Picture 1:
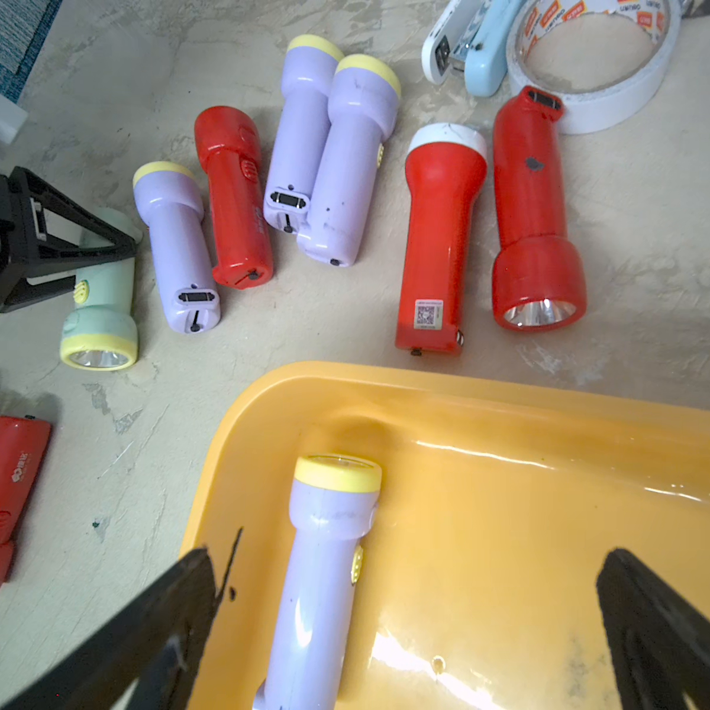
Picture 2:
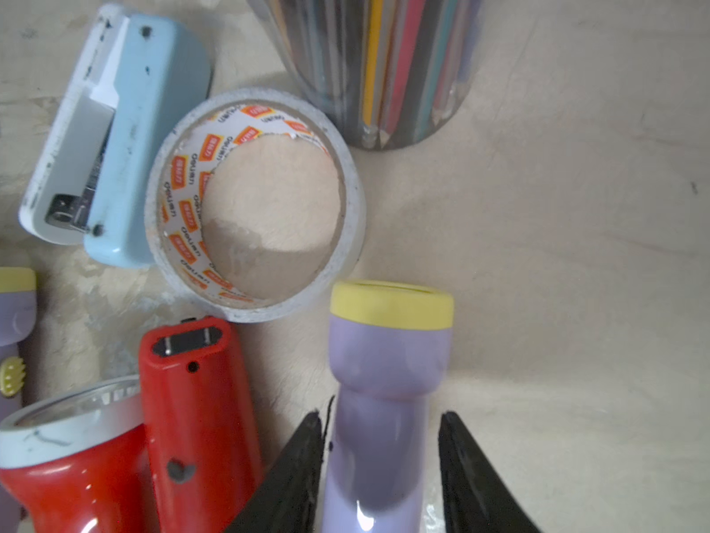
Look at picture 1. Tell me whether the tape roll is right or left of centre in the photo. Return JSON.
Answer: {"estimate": "right"}
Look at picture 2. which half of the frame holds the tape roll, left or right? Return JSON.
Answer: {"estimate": "left"}
